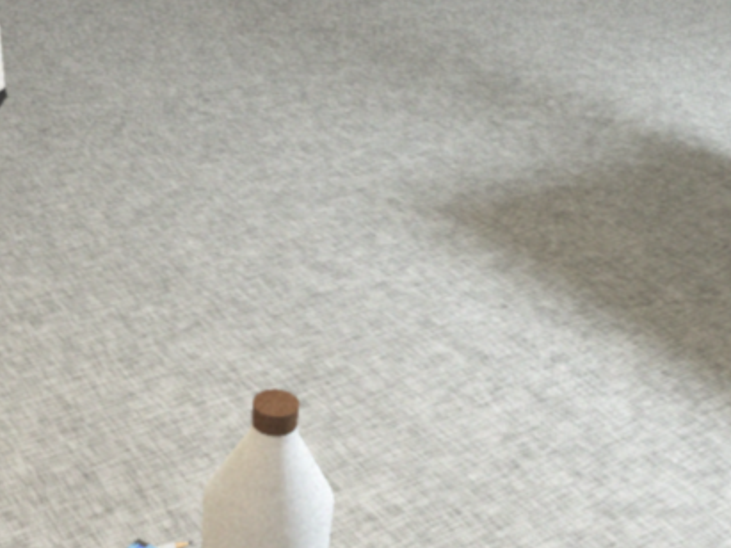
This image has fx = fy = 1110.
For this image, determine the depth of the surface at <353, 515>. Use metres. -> 1.080
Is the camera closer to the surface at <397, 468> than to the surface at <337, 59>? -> yep
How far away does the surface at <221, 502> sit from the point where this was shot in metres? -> 0.710
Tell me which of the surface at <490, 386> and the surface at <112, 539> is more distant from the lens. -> surface at <490, 386>
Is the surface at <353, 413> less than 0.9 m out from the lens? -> nope
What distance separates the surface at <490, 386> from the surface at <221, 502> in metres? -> 0.645
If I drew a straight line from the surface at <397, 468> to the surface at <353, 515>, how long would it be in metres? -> 0.092
